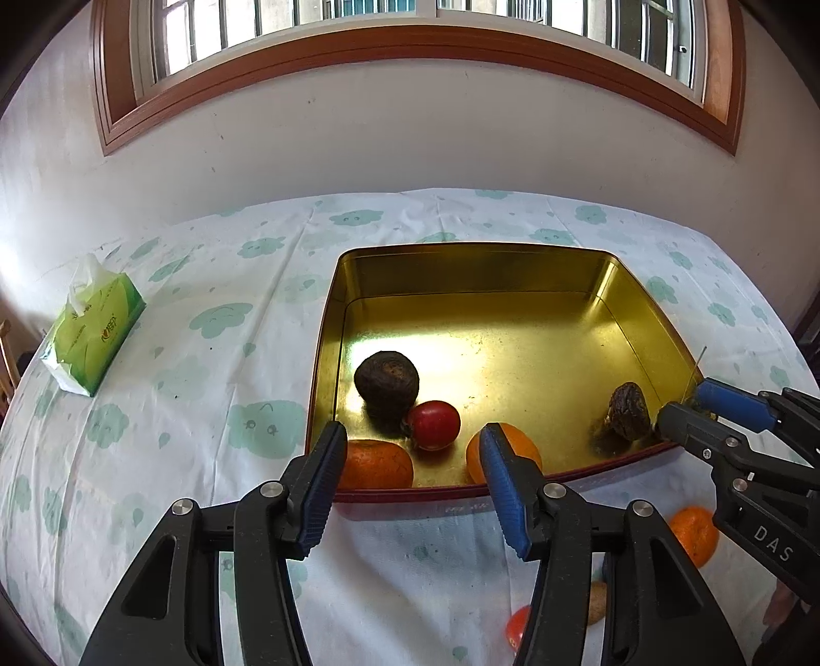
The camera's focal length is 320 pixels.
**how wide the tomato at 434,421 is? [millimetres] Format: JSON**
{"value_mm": 28}

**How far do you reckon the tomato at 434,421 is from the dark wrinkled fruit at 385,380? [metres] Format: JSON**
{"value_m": 0.036}

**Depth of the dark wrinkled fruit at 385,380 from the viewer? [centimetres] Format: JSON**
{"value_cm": 17.5}

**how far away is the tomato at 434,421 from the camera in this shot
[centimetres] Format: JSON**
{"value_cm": 16.0}

